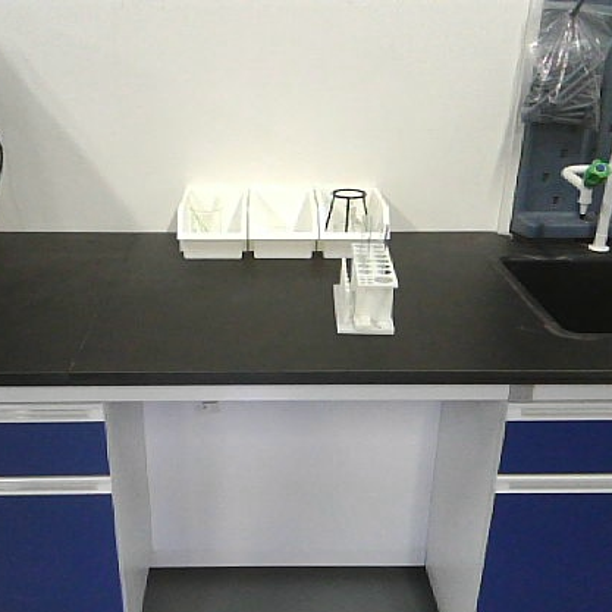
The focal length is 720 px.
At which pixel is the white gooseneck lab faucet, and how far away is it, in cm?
(581, 181), 144.7 cm
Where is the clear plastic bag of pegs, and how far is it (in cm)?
(570, 41), 158.0 cm
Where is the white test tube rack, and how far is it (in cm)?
(364, 297), 126.2 cm
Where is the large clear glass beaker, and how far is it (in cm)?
(204, 219), 172.4 cm
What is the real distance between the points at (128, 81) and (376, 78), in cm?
57.0
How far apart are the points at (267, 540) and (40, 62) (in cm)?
124.1
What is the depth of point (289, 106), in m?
1.685
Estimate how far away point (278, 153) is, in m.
1.717
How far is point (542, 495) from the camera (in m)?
1.278
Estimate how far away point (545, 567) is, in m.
1.338
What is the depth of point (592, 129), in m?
1.648
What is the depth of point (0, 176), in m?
1.755
